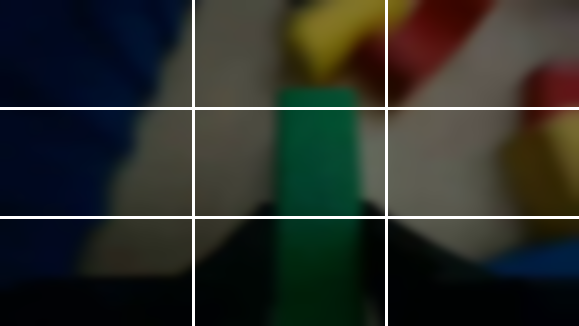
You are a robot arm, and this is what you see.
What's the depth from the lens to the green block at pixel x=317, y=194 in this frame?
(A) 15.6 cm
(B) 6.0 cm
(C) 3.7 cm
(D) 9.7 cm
D

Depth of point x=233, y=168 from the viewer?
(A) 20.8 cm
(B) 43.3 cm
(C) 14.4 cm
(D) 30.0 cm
C

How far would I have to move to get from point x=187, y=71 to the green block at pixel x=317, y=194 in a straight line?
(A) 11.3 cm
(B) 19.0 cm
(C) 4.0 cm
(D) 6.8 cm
A

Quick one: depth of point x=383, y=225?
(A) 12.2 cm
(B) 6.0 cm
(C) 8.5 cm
C

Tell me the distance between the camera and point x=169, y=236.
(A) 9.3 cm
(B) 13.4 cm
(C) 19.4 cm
B

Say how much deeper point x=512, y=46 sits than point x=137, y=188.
2.2 cm

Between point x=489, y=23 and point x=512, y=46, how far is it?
1.9 cm

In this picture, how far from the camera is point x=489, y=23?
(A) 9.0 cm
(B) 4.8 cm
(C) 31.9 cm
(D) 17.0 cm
D

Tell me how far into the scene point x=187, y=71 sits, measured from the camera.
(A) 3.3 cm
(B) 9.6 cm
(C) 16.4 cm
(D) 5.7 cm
C

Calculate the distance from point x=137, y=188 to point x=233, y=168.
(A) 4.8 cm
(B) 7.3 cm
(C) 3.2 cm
A

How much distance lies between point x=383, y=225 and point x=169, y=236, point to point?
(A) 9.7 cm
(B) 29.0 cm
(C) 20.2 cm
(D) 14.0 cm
A

